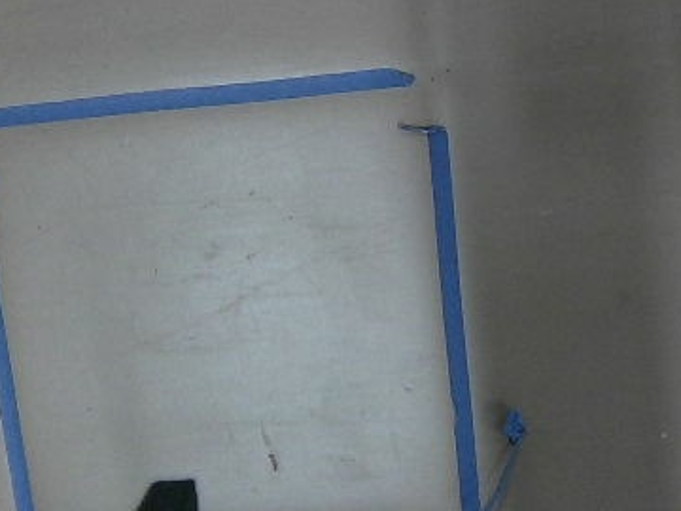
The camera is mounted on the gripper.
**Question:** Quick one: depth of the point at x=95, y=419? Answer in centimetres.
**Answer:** Close to 49 centimetres.

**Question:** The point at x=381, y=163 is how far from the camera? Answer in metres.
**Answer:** The depth is 0.44 metres.

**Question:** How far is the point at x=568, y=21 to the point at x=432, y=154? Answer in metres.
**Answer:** The distance is about 0.09 metres.

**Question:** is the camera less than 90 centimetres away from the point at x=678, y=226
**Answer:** yes

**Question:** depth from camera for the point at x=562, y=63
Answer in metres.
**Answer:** Around 0.42 metres.

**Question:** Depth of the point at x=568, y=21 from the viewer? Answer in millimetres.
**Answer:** It's about 412 millimetres away.

